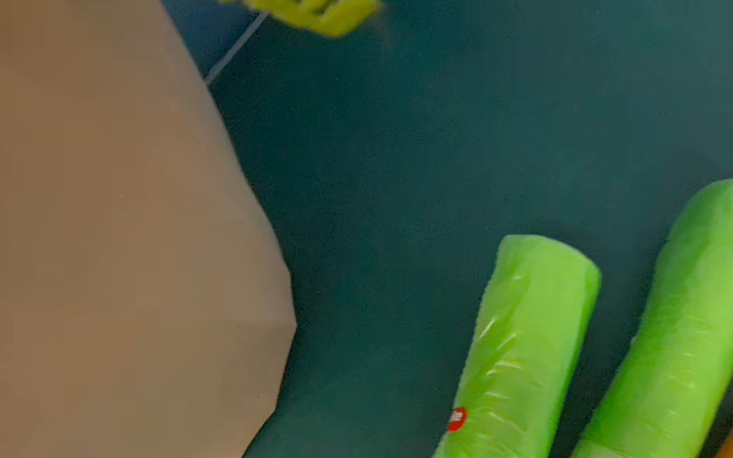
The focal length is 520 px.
The spot at pixel (381, 59) has a depth from the camera of 297 millimeters.
The depth of the spot at pixel (394, 414) is 222 millimeters.
The 3D distance between the spot at pixel (338, 182) and the spot at pixel (512, 195) comes to 85 millimeters.
From the lens, the spot at pixel (512, 195) is about 250 millimeters away.
Between the spot at pixel (506, 280) and the spot at pixel (656, 40), the one that lies farther from the camera is the spot at pixel (656, 40).
From the viewpoint of this photo, the spot at pixel (435, 215) is 255 millimeters away.
The spot at pixel (338, 182) is at a depth of 274 millimeters.
